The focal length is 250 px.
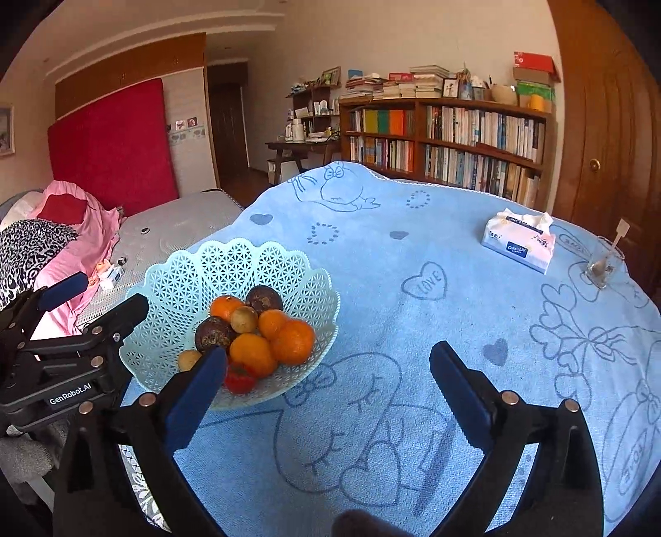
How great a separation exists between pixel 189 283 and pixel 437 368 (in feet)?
0.91

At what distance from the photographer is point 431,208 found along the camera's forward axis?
490 mm

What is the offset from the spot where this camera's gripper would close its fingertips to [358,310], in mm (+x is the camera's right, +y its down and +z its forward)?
(33, 5, 151)

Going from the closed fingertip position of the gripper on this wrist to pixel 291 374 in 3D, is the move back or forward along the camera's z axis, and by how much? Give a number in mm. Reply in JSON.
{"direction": "forward", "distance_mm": 51}

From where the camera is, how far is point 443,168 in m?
1.35

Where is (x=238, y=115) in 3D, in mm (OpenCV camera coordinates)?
(-1971, -3457, 4597)

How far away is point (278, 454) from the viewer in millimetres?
150

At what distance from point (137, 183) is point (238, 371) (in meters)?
3.33

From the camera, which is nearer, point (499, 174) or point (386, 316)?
point (386, 316)

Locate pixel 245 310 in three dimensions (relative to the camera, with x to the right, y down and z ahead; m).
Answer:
(-0.076, 0.035, 0.224)

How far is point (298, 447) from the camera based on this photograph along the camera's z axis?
0.16 m

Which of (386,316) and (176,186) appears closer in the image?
(386,316)

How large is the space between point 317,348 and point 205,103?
389.0cm

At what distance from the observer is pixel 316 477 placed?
5.34 inches

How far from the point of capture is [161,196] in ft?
8.59

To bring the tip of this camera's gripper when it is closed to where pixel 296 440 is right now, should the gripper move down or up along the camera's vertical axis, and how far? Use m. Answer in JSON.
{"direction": "down", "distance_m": 0.090}

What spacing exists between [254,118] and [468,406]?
531.4 centimetres

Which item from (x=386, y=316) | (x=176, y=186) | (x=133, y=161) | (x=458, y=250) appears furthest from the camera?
(x=176, y=186)

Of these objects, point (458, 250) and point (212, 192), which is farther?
point (212, 192)

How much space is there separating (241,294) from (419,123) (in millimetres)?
1535

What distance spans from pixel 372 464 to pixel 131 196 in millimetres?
3424

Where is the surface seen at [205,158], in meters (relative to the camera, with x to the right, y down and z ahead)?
(-1.731, -1.609, 3.032)

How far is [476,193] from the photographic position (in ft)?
1.63

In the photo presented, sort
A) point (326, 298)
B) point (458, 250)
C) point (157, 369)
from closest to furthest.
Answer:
1. point (157, 369)
2. point (326, 298)
3. point (458, 250)

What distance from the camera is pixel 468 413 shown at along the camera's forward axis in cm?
6.9

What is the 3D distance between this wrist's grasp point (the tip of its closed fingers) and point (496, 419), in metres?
0.09

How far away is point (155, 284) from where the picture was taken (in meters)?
0.24
